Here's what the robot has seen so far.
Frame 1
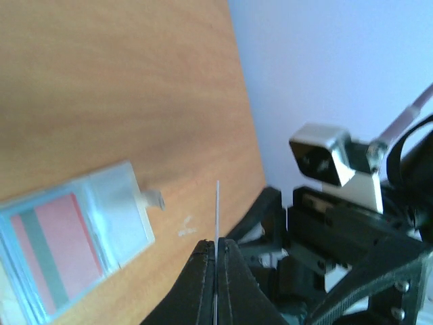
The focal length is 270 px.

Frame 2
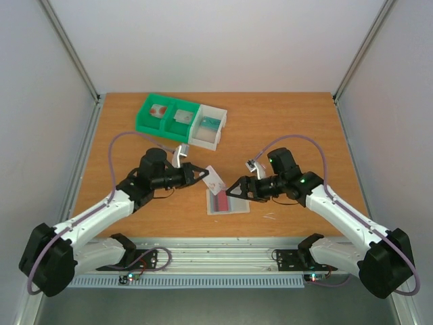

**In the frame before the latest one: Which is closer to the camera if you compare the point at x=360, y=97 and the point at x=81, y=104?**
point at x=81, y=104

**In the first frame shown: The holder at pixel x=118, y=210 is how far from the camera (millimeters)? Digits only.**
286

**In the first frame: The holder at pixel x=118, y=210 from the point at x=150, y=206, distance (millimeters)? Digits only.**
52

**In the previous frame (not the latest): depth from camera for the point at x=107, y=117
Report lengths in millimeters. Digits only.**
297

